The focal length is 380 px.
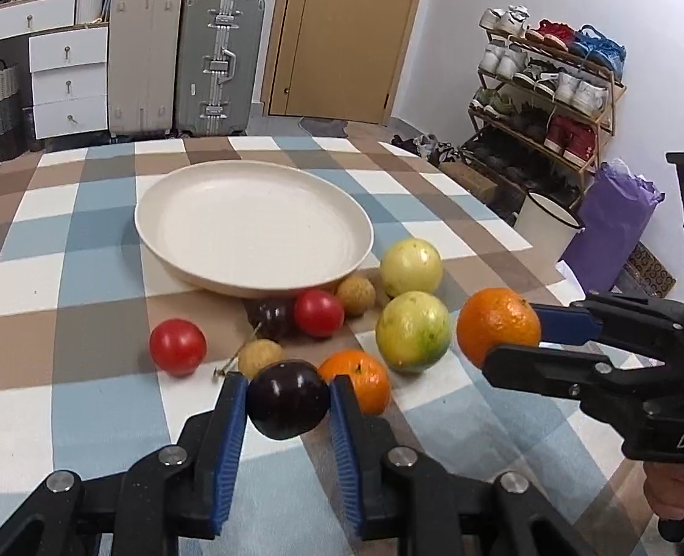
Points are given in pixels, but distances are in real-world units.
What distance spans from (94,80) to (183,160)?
4.746 feet

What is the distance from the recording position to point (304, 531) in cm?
14.8

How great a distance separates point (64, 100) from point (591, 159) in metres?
2.29

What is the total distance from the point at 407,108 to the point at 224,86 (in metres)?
1.82

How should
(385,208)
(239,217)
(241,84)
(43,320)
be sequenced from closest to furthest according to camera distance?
(43,320) < (239,217) < (385,208) < (241,84)

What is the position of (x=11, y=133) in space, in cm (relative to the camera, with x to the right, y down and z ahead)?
(-154.4, -72.7, 116.8)

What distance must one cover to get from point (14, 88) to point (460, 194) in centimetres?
193.6

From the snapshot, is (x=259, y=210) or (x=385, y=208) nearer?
(x=259, y=210)

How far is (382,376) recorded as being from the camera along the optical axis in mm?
197

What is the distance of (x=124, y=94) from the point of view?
1.37 metres

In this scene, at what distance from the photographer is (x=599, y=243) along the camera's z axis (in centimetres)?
126.7

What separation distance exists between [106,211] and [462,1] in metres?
2.89

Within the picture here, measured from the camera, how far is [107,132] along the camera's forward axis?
146.0 cm

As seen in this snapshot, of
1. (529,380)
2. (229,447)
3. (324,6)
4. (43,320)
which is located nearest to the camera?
(229,447)

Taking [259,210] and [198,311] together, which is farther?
[259,210]

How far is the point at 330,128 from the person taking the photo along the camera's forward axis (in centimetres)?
242.9

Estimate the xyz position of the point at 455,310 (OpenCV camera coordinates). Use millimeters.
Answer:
(99, 27, 315)

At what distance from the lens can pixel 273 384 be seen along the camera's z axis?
11.4cm

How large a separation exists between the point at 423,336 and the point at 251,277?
134mm

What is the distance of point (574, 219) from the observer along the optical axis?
4.187ft

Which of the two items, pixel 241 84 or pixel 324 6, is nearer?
pixel 241 84

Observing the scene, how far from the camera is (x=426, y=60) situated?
259.9 cm

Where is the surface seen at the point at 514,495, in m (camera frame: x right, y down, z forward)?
(0.040, 0.047, 0.067)
